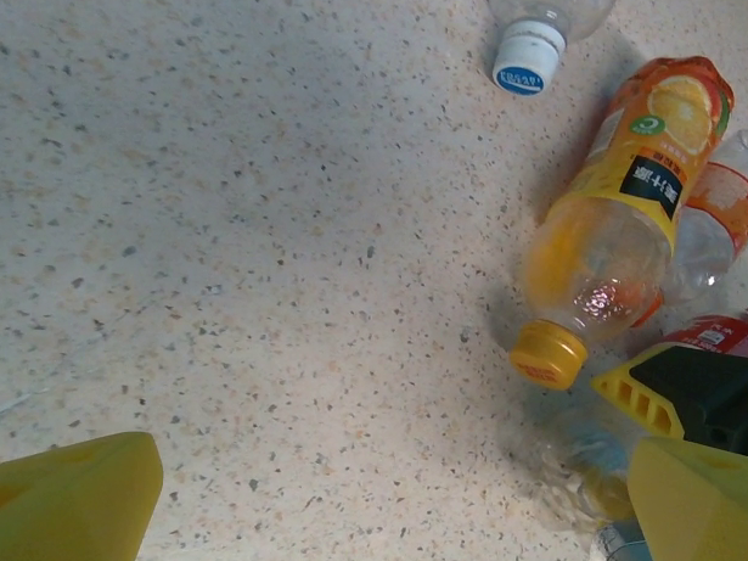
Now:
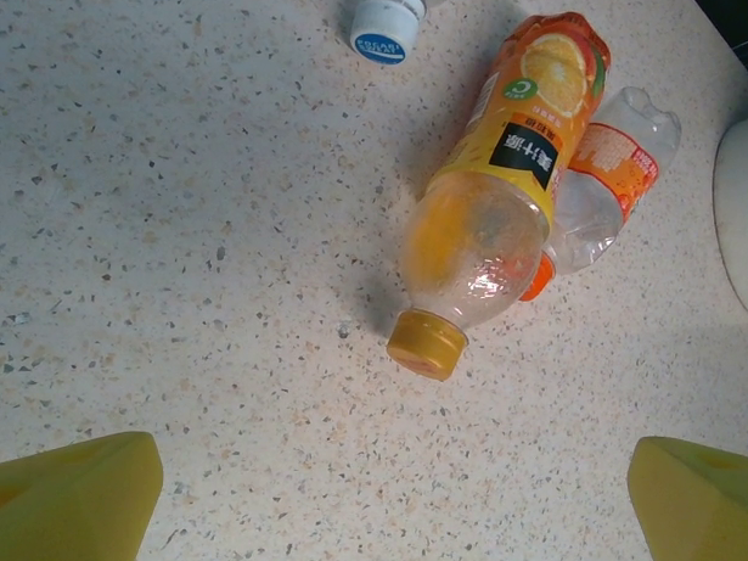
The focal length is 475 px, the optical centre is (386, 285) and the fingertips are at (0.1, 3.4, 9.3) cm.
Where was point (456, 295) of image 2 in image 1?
[580, 310]
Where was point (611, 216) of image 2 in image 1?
[724, 252]
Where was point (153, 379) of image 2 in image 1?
[308, 357]
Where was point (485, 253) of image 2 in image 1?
[613, 273]
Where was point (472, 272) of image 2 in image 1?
[598, 290]
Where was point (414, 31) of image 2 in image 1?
[554, 66]
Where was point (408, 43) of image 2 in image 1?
[548, 77]
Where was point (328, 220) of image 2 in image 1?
[460, 232]
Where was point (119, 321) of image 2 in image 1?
[287, 302]
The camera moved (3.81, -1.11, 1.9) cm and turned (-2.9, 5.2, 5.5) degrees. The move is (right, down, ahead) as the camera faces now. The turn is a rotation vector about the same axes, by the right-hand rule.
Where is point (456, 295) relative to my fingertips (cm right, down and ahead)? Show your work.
In image 1: (580, 310)
Lens distortion: small
Corrected for the turn = (580, 310) rotated by (2.9, -5.2, -5.5) degrees = (532, 269)
Disparity in x = 532 − 456 = 76 px
Pixels from centre = 532 − 386 = 146 px
Depth = (focal length × move right − pixels from centre × move ahead) ÷ disparity = (475 × 3.81 − 146 × 1.9) ÷ 76 = (1809.75 − 277.4) ÷ 76 = 1532.35 ÷ 76 = 20.2 cm
Right of the camera = (x − centre x) × depth ÷ focal length = (456 − 386) × 20.2 ÷ 475 = 3.0 cm
Down from the camera = (y − centre y) × depth ÷ focal length = (295 − 285) × 20.2 ÷ 475 = 0.4 cm
Offset = (right, down, depth) − fingertips = (3.0, 0.4, 20.2) − (0.1, 3.4, 9.3) = (2.9, -3.0, 10.9) cm
Between the fingers? no
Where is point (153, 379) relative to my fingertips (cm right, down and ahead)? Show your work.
In image 1: (308, 357)
Lens distortion: small
Corrected for the turn = (308, 357) rotated by (2.9, -5.2, -5.5) degrees = (270, 343)
Disparity in x = 270 − 153 = 117 px
Pixels from centre = 270 − 386 = -116 px
Depth = (focal length × move right − pixels from centre × move ahead) ÷ disparity = (475 × 3.81 − (-116) × 1.9) ÷ 117 = (1809.75 − (-220.4)) ÷ 117 = 2030.15 ÷ 117 = 17.4 cm
Right of the camera = (x − centre x) × depth ÷ focal length = (153 − 386) × 17.4 ÷ 475 = -8.5 cm
Down from the camera = (y − centre y) × depth ÷ focal length = (379 − 285) × 17.4 ÷ 475 = 3.4 cm
Offset = (right, down, depth) − fingertips = (-8.5, 3.4, 17.4) − (0.1, 3.4, 9.3) = (-8.6, 0.0, 8.1) cm
Between the fingers? no
